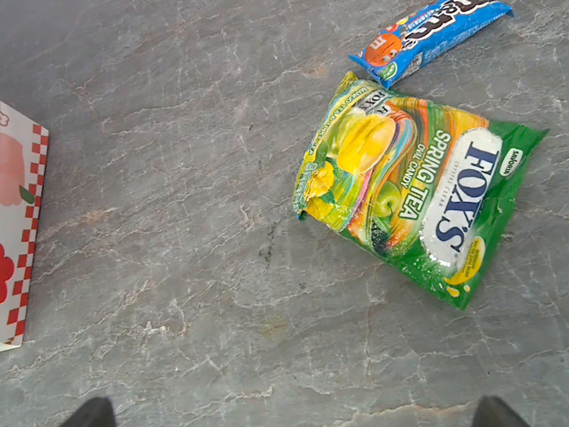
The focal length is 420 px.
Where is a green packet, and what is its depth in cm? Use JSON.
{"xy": [412, 171], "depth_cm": 28.1}
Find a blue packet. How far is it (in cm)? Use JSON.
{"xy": [445, 22], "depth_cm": 32.2}
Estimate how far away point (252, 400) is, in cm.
28.3
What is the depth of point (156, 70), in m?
0.450
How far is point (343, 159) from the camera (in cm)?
29.4
